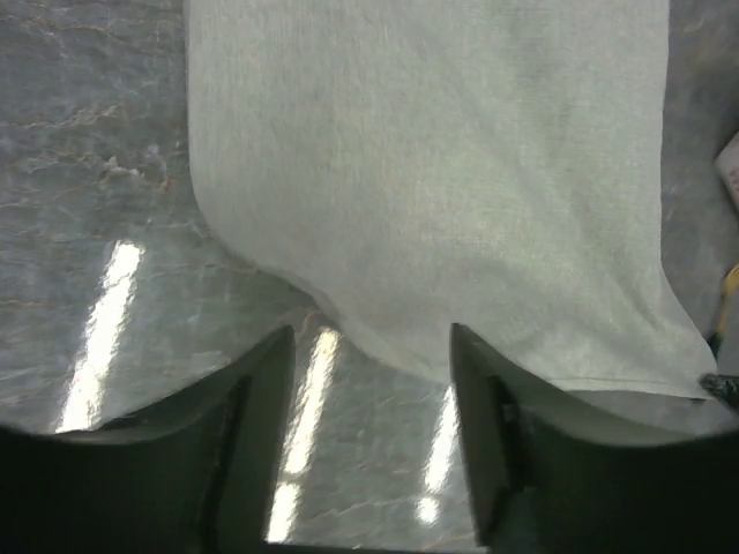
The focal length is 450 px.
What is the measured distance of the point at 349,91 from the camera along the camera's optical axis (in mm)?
317

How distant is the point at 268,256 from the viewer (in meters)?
0.319

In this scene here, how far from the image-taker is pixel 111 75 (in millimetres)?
279

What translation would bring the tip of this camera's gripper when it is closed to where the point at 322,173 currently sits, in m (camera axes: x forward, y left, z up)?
(0.169, 0.036, 0.092)

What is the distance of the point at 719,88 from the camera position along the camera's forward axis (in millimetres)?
521

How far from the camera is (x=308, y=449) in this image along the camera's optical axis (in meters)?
0.337

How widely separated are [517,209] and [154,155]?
0.927 feet

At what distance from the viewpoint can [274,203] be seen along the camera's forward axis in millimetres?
313

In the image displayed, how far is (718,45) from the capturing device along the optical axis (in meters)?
0.516

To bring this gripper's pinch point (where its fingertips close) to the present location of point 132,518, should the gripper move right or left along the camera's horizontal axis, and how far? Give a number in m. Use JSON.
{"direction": "left", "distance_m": 0.030}

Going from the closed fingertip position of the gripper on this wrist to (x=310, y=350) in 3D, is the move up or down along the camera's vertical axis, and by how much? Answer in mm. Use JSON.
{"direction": "down", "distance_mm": 34}

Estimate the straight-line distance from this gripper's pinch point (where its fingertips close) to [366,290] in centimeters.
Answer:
19.3

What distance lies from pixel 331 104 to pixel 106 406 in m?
0.248

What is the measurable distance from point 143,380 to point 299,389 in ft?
0.342

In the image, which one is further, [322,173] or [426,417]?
[426,417]

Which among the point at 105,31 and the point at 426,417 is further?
the point at 426,417

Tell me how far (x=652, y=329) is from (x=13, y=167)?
0.555m

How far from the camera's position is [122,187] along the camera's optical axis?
0.930ft

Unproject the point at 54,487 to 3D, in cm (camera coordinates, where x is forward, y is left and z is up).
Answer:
(4.4, 3.2, -2.1)

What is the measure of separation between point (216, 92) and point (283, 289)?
0.451 ft

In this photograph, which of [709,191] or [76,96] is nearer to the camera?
[76,96]

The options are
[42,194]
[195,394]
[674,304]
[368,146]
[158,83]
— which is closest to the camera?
[195,394]

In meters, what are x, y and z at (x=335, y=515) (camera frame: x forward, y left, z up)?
(0.347, 0.032, -0.183)

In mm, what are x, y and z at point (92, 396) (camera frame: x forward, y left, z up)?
(280, 177, -74)

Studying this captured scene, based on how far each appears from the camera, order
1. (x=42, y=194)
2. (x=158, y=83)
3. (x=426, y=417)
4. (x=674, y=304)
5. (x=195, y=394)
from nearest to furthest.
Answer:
(x=195, y=394), (x=42, y=194), (x=158, y=83), (x=426, y=417), (x=674, y=304)

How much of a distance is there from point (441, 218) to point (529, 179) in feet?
0.311

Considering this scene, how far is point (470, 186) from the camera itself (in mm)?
369
